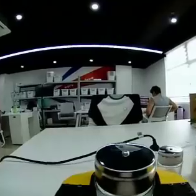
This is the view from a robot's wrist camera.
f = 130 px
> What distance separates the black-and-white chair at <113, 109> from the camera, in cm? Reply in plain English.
Looking through the camera, the black-and-white chair at <113, 109> is about 113.4 cm away.
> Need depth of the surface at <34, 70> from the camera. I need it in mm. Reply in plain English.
The range from the camera to the surface at <34, 70> is 5098 mm.
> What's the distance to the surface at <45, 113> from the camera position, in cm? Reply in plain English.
The surface at <45, 113> lies at roughly 475.0 cm from the camera.
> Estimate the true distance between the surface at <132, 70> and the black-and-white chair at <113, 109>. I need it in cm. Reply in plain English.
In the real scene, the surface at <132, 70> and the black-and-white chair at <113, 109> are separated by 451.4 cm, point to point.
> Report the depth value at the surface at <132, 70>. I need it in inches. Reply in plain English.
The z-distance from the camera to the surface at <132, 70> is 207.3 in.
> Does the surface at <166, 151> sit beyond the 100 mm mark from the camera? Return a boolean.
True
